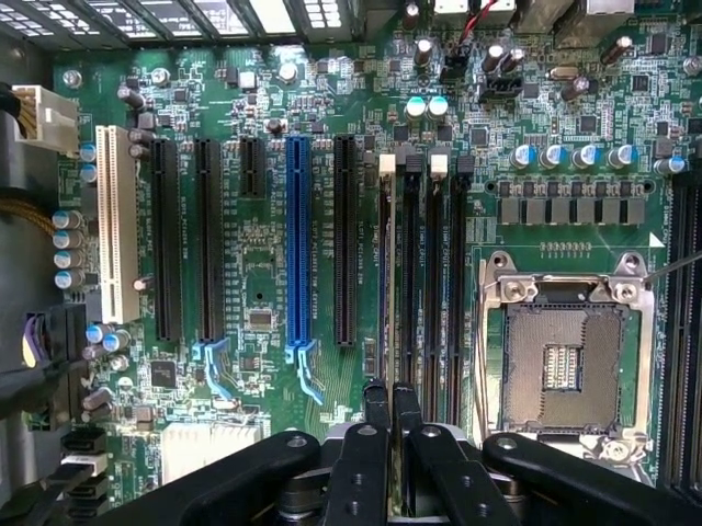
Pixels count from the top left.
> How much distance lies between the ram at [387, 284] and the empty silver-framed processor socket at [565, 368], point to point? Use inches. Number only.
3.4
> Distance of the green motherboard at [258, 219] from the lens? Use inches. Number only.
7.7
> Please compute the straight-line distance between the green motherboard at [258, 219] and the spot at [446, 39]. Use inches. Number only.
4.4
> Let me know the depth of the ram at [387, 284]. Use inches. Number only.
7.5
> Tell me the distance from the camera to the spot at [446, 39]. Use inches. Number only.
7.2
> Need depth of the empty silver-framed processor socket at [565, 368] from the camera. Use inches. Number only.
7.4
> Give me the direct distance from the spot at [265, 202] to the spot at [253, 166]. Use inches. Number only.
0.7
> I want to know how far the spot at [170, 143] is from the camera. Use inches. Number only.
7.5
